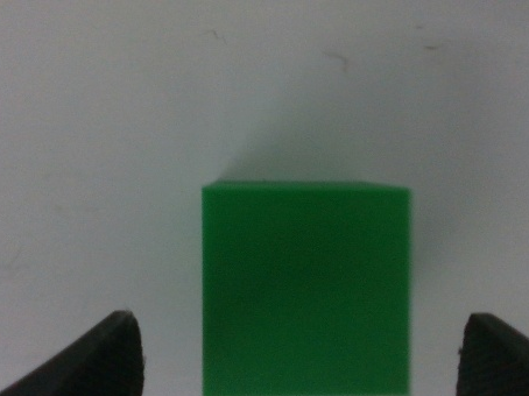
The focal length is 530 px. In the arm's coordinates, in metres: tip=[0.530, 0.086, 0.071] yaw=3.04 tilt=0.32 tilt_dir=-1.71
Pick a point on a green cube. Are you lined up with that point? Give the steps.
Green cube: pixel (307, 289)
Going straight down, the gripper lands at: (298, 329)
Offset right in the image ≈ 0.002 m
Offset up in the image ≈ 0.010 m
Image right, in the arm's axes = (cos(yaw), sin(yaw)) = (cos(3.04), sin(3.04)) = (-0.995, 0.101)
Image up, in the arm's axes = (-sin(yaw), cos(yaw)) = (-0.101, -0.995)
Move = offset right × image right + offset up × image up = 0.002 × (-0.995, 0.101) + 0.010 × (-0.101, -0.995) = (-0.003, -0.010) m
Target = tip + move = (0.530, 0.086) + (-0.003, -0.010) = (0.527, 0.076) m
Distance to move = √((-0.003)² + (-0.010)²) = 0.010 m
Lined up (within 0.02 m)? 0.010 < 0.02, so yes
